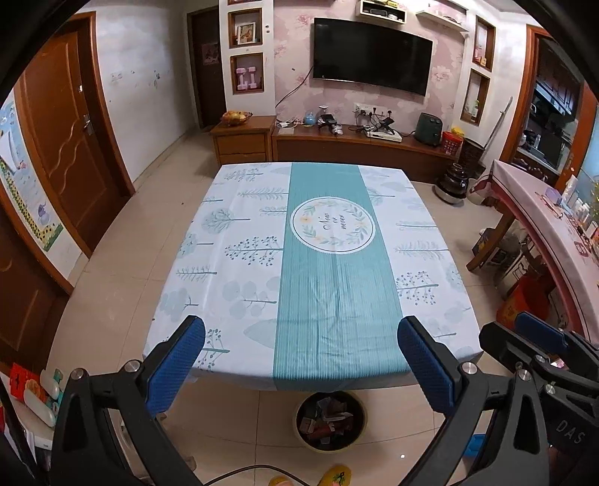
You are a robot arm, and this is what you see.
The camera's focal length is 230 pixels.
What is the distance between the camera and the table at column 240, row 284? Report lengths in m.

0.42

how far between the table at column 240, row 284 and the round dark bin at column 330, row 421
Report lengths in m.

0.60

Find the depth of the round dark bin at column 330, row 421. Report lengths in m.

0.63

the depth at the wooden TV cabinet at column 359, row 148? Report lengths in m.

1.74

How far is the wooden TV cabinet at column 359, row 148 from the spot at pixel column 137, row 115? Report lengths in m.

2.29

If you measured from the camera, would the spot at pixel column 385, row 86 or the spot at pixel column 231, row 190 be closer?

spot at pixel column 231, row 190

